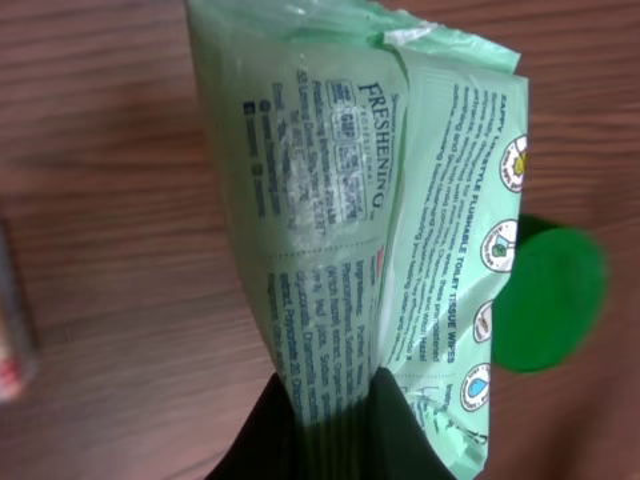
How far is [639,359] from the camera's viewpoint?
357 mm

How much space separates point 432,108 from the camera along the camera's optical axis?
0.310 feet

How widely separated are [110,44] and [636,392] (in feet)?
1.505

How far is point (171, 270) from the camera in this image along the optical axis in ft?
0.674

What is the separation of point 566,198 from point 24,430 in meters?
0.331

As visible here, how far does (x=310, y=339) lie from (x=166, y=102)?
15.2cm

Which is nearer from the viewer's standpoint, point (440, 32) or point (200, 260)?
point (440, 32)

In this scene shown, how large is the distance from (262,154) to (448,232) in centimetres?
5.8

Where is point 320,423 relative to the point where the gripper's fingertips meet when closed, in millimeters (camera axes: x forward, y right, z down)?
(-21, 1, -3)

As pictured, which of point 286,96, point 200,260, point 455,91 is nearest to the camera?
point 286,96

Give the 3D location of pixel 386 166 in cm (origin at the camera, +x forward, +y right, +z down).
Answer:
(7.3, 1.1, -1.2)

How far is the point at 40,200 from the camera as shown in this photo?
0.179 metres

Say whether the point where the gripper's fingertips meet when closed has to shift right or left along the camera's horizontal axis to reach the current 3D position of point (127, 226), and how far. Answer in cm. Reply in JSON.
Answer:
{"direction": "left", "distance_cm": 8.5}

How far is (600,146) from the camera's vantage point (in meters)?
0.280

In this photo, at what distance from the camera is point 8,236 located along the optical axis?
0.179 meters

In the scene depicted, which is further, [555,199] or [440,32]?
[555,199]

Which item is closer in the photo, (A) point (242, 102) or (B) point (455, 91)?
(A) point (242, 102)

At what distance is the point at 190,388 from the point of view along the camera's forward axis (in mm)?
225

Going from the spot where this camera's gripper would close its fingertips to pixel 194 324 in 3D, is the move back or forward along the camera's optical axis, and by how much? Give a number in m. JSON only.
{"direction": "forward", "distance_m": 0.121}

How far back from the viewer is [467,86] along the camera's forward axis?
0.316 ft

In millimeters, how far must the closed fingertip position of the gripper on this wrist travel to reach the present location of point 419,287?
35

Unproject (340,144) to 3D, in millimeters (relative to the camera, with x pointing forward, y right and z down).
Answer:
(67, 3, -15)

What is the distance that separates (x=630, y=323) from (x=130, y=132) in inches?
14.92

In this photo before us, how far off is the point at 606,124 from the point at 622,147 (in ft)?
0.079

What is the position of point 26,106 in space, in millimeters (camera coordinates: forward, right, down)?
(169, -116, -53)

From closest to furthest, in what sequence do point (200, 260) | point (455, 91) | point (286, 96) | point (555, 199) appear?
point (286, 96) < point (455, 91) < point (200, 260) < point (555, 199)

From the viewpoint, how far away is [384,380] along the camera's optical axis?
78 millimetres
